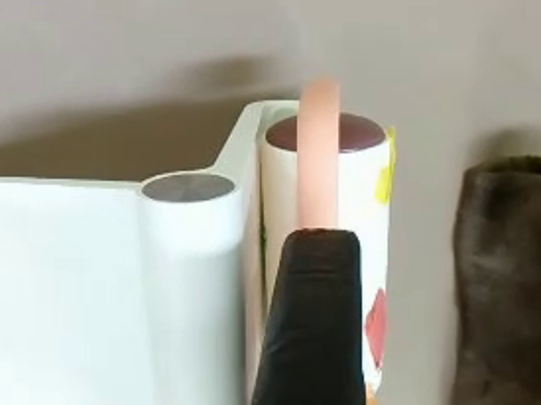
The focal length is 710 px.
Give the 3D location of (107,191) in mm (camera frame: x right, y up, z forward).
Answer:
(-42, 3, 183)

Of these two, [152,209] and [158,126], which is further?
[158,126]

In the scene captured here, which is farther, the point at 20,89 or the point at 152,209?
the point at 20,89

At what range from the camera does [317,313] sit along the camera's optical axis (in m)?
0.139

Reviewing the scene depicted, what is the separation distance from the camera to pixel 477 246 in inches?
13.72

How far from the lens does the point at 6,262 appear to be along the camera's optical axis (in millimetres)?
200

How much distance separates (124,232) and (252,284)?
0.036 meters

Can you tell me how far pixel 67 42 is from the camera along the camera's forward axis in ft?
0.726

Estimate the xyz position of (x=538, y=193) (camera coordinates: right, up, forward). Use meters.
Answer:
(0.127, 0.007, 0.324)

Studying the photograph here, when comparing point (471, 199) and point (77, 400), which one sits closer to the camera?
point (77, 400)

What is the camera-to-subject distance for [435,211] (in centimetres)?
33.7

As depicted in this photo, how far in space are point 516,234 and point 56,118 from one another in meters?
0.224

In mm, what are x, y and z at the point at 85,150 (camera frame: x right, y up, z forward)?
(-62, 19, 235)

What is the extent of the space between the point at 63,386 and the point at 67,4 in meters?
0.121

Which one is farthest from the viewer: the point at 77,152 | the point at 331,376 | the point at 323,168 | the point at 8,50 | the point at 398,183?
the point at 398,183

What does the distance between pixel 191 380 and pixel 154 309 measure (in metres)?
0.021

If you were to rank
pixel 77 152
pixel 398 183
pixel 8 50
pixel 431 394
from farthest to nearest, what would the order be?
1. pixel 431 394
2. pixel 398 183
3. pixel 77 152
4. pixel 8 50

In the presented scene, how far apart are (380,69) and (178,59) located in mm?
92

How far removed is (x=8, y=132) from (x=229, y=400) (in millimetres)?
111

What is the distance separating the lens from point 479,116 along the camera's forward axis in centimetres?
33.5

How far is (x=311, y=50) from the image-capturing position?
0.896 feet

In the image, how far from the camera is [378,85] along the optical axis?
296 mm

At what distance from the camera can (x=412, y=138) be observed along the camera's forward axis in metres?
0.315
